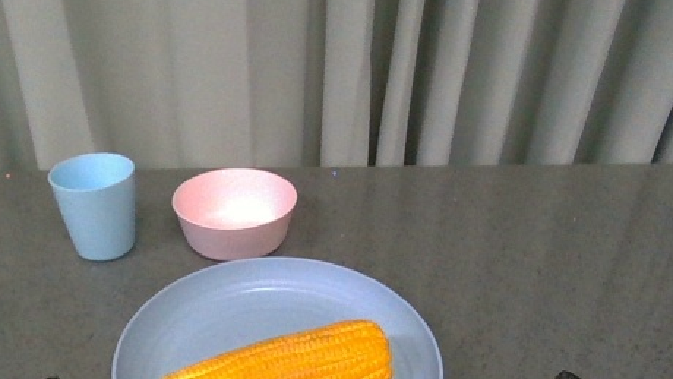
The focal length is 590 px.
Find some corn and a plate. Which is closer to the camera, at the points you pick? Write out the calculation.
Corn: at (313, 369), depth: about 36.9 cm
Plate: at (230, 305), depth: about 47.9 cm
Compare the depths: 36.9 < 47.9
Closer to the camera: corn
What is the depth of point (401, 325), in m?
0.437
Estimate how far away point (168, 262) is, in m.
0.551
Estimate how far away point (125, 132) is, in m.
0.720
